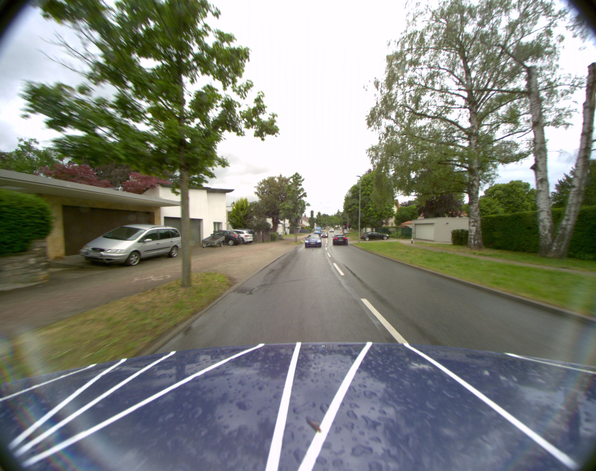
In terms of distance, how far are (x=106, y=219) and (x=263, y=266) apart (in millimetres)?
8497

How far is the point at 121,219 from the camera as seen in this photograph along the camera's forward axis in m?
11.7

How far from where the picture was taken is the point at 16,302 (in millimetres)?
4768

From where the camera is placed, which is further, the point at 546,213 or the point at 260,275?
the point at 546,213

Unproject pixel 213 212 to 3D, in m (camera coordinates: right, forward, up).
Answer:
(-10.49, 25.46, 3.09)

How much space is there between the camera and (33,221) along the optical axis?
5572 mm

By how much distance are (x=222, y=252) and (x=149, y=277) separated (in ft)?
28.8

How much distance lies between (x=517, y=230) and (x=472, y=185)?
3998 millimetres

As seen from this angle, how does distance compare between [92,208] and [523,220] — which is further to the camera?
[523,220]

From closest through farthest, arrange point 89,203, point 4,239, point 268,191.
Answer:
point 4,239 → point 89,203 → point 268,191

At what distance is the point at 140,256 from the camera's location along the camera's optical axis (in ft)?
30.9

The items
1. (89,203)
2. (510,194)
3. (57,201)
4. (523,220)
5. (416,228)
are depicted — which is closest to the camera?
(57,201)

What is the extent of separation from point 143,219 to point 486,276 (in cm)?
1732

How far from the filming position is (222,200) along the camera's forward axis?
2801 cm

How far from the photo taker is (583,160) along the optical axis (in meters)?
8.73

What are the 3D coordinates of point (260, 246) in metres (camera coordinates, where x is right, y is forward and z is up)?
(-4.15, 22.67, -0.95)

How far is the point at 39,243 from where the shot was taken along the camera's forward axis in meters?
5.83

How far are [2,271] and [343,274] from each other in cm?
972

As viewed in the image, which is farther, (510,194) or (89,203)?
(510,194)

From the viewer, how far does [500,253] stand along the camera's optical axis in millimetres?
14061

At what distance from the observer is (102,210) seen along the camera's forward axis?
1039 cm

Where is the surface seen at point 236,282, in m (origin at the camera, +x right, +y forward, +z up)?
(-2.19, 7.32, -1.55)

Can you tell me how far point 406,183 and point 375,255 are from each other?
6.04 metres
